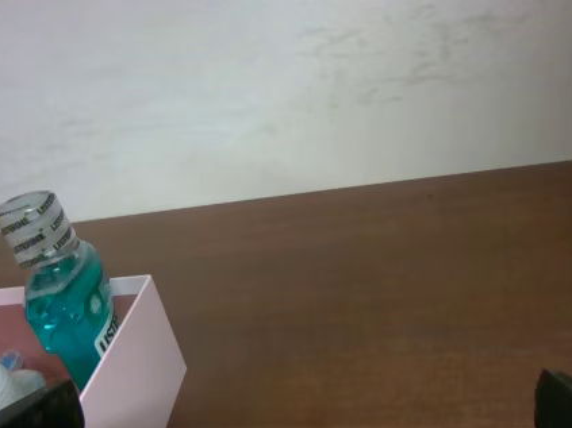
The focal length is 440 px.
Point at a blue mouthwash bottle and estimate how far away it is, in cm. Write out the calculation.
Position in the image: (70, 316)
Edges: (26, 300), (104, 274)
Size in the image = √((104 − 26)² + (300 − 274)²) = 82 px
True size ≈ 4.5 cm
Distance = focal length × true size / size in the image = 440 × 4.5 / 82 = 24.1 cm
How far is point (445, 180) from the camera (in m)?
0.593
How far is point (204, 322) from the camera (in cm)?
40.2
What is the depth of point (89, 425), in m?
0.091
